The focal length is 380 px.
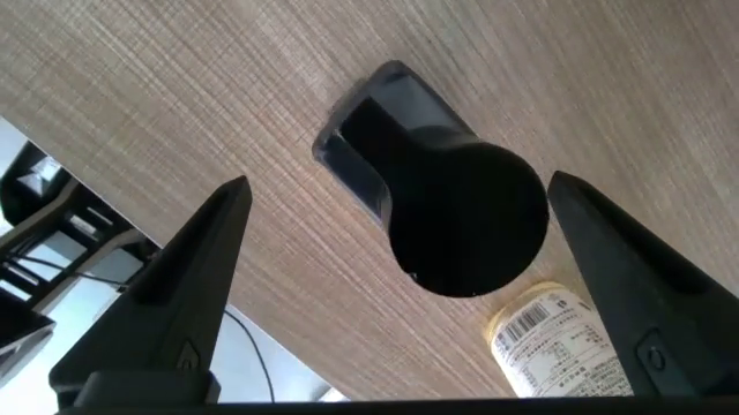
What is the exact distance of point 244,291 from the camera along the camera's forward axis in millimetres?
203

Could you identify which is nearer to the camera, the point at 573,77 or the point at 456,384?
the point at 573,77

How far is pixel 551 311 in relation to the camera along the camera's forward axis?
21.1cm

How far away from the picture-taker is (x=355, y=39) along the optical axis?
175 millimetres

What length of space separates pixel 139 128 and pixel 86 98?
2.6 centimetres

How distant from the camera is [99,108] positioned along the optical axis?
0.174 metres

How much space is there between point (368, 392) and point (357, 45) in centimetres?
19.4

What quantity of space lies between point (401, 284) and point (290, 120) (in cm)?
10.5

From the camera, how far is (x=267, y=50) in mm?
174

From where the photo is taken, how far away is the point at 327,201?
0.193 metres

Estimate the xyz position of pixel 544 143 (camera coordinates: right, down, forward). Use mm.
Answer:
(91, -32, 194)

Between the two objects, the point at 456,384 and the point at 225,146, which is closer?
the point at 225,146

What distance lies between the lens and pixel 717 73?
7.50 inches

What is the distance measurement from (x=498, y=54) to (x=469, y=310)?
13.7 centimetres

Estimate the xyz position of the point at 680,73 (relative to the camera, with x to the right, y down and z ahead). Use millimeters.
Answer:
(158, -67, 189)

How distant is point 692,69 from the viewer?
189 mm

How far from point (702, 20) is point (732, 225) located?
0.115 meters

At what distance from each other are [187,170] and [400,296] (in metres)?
0.129

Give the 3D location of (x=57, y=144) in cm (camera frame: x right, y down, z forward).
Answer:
(-14.7, -2.9, 17.7)

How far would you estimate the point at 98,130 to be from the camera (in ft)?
0.580

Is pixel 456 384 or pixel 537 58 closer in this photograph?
pixel 537 58
